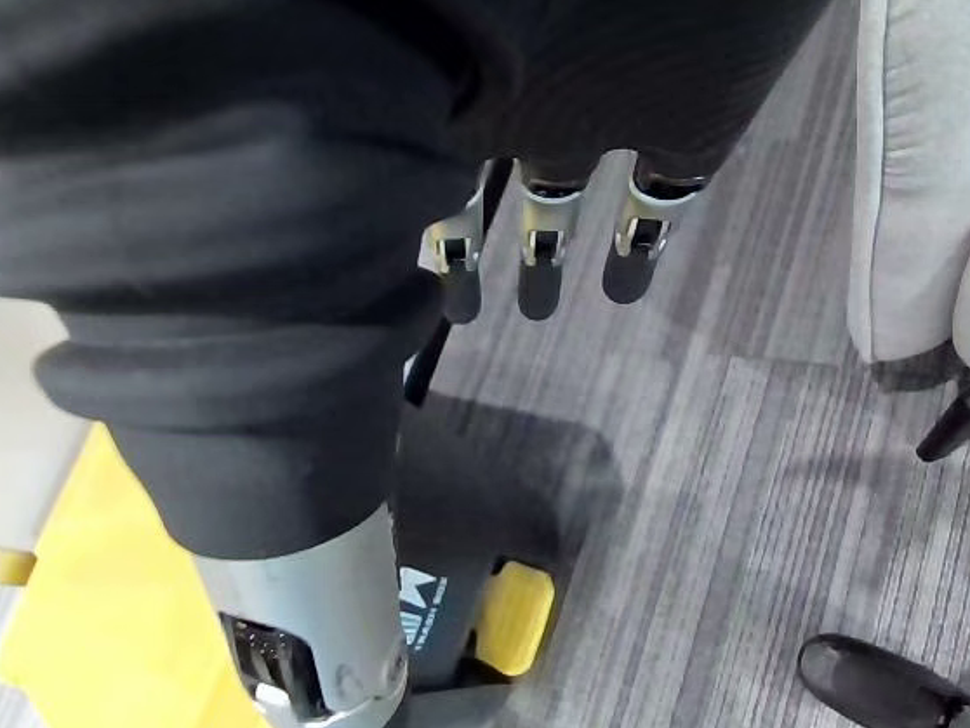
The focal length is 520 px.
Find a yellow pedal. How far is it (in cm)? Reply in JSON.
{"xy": [518, 596], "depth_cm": 62.7}
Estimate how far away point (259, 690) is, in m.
0.069
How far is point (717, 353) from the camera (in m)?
0.655
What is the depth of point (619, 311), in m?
0.747
